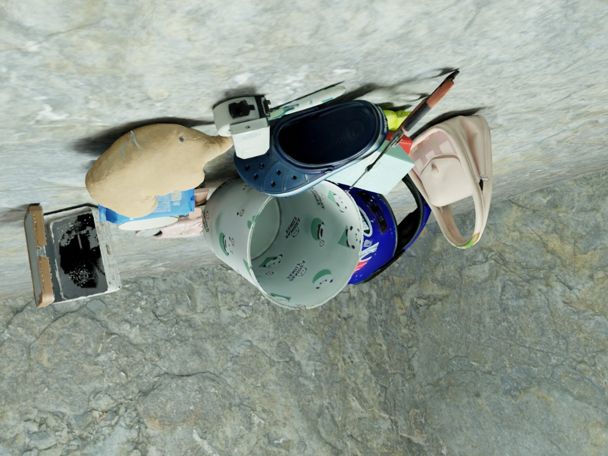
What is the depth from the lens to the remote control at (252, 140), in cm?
76.2
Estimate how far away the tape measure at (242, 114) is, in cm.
75.0
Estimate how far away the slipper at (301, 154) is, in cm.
84.1
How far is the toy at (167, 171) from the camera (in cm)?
79.4
